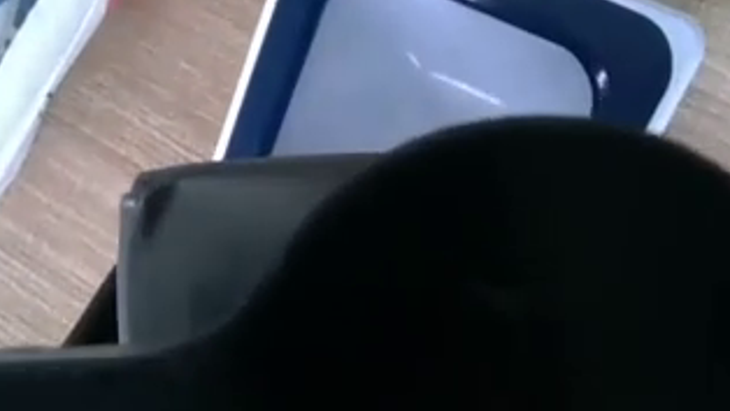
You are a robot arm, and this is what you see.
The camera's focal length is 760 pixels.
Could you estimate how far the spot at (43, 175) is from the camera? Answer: 27.7 cm
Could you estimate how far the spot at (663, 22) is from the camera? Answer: 15.1 cm
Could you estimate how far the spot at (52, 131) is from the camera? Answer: 27.6 cm
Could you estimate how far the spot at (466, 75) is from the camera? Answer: 16.6 cm
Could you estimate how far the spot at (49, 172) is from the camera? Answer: 27.6 cm
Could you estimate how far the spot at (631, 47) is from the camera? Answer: 15.3 cm
